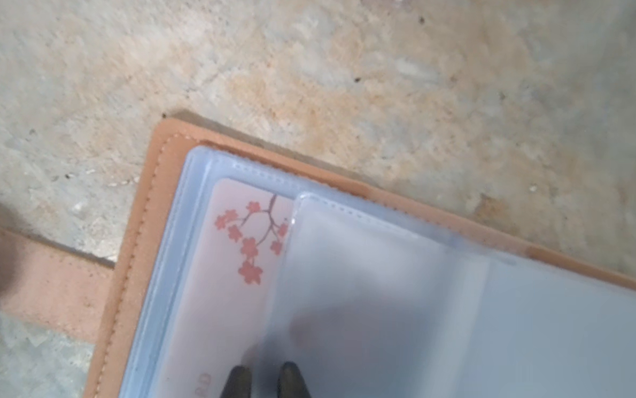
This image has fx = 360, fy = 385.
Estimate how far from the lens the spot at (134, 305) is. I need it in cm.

roughly 9.3 cm

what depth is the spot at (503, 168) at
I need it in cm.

roughly 10.8 cm

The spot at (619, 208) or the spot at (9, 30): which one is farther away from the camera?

the spot at (619, 208)

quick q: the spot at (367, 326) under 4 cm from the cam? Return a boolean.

false

